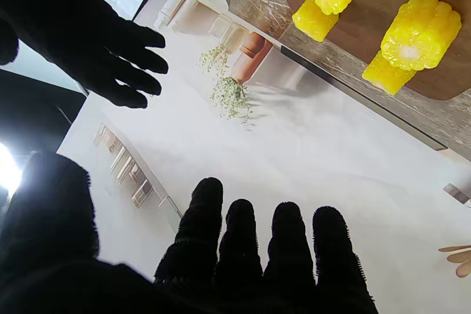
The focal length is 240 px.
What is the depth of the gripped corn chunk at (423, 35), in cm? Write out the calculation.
Real size ≈ 4.3 cm
Endpoints: (394, 19), (446, 49)
Size in the image = √((446 − 394)² + (49 − 19)²) = 60 px
Distance from the camera = focal length × real size / size in the image = 240 × 4.3 / 60 = 17.2 cm
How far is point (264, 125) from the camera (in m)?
0.753
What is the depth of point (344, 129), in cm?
63.6
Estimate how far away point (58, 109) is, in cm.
282.1
